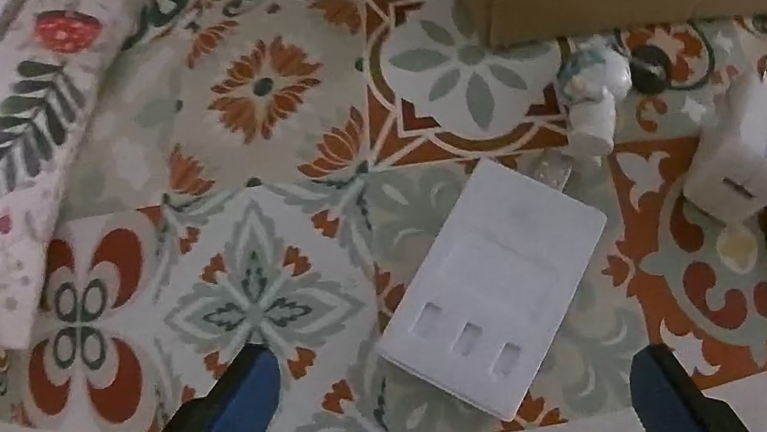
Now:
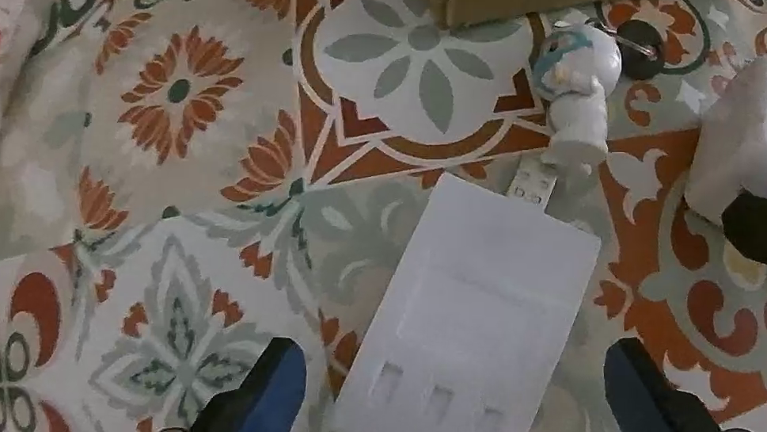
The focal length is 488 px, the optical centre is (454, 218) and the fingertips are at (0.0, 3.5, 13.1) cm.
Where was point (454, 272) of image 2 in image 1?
[485, 239]
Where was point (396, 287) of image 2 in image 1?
[436, 250]
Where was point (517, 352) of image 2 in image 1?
[532, 303]
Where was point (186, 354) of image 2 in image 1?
[257, 298]
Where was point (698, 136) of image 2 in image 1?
[697, 142]
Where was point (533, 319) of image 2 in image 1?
[547, 278]
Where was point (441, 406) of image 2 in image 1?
[470, 339]
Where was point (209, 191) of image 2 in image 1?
[288, 167]
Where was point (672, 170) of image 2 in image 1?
[674, 169]
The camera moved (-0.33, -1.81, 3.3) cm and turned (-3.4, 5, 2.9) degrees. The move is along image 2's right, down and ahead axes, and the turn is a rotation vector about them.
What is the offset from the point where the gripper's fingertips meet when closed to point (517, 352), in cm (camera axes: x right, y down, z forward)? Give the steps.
Same point in image 1: (532, 303)
Lens distortion: small
Corrected for the turn = (532, 303) rotated by (3.4, -5, -2.9) degrees = (492, 270)
Shift in y = 270 - 352 = -82 px
Pixels from centre = 270 - 218 = 52 px
Depth = (focal length × move down - pixels from centre × move ahead) / shift = (488 × (-1.81) - 52 × 3.3) / (-82) = (-883.28 - 171.6) / (-82) = -1054.88 / (-82) = 12.9 cm
Right of the camera ≈ 1.7 cm
Down from the camera ≈ 3.7 cm
From the fingertips = (right, down, depth) - fingertips = (1.7, 3.7, 12.9) - (0.0, 3.5, 13.1) = (1.7, 0.2, -0.2) cm
Between the fingers? yes
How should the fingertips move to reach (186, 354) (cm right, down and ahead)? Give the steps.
Same point in image 1: (257, 298)
Lens distortion: too large to triangulate
Estimated depth ≈ 12.9 cm
Right of the camera ≈ -8.2 cm
Down from the camera ≈ 4.2 cm
From the fingertips = (right, down, depth) - fingertips = (-8.2, 4.2, 12.9) - (0.0, 3.5, 13.1) = (-8.2, 0.7, -0.2) cm
Between the fingers? no
